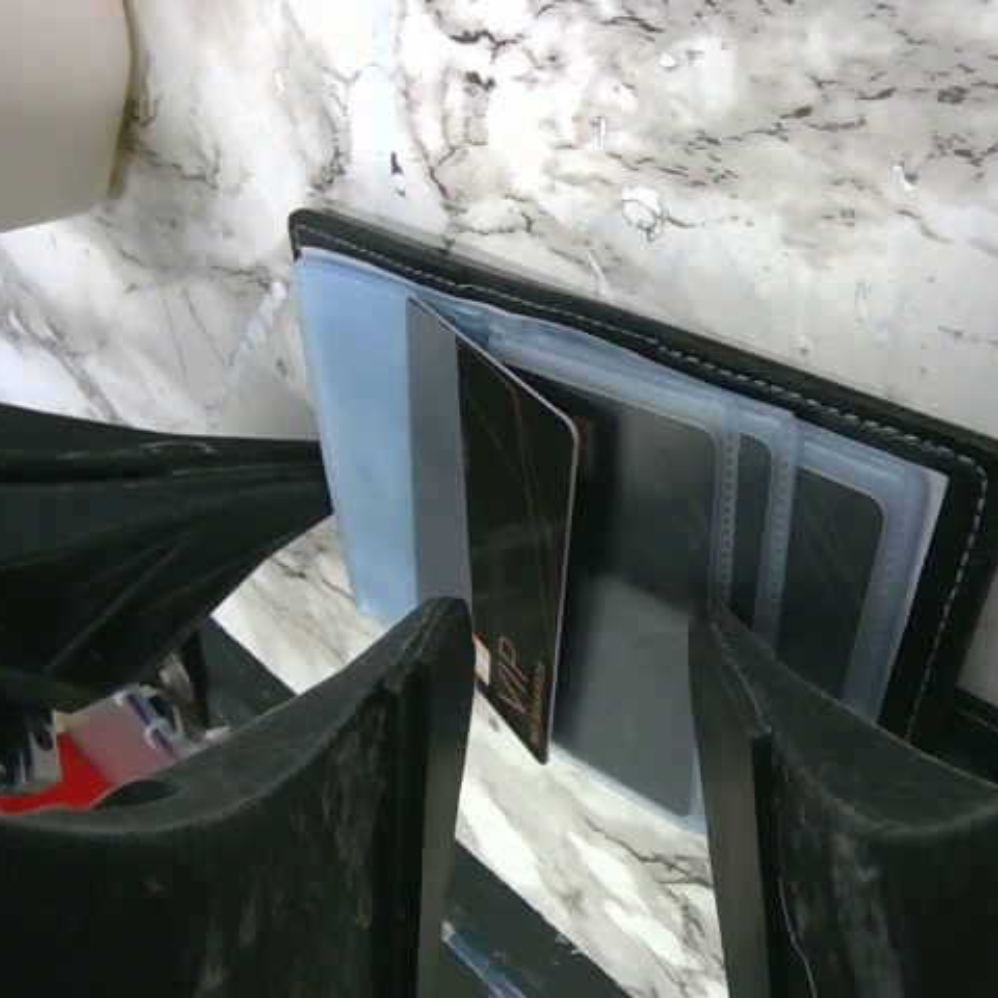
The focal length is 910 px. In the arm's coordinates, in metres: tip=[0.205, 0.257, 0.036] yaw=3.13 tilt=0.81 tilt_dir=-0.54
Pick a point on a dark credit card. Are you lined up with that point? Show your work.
Dark credit card: at (516, 431)
Going straight down, the gripper lands at: (640, 579)
Gap right in the picture ≈ -0.025 m
Gap up in the picture ≈ 0.023 m
Picture right, in the arm's axes = (cos(yaw), sin(yaw)) = (cos(3.13), sin(3.13)) = (-1.000, 0.012)
Picture up, in the arm's axes = (-sin(yaw), cos(yaw)) = (-0.012, -1.000)
Move = gap right · picture right + gap up · picture up = -0.025 · (-1.000, 0.012) + 0.023 · (-0.012, -1.000) = (0.025, -0.023) m
New position = tip + move = (0.205, 0.257) + (0.025, -0.023) = (0.230, 0.234) m
Distance to move = √(0.025² + (-0.023)²) = 0.034 m
Lined up (within 0.02 m)? 0.034 ≥ 0.02, so no
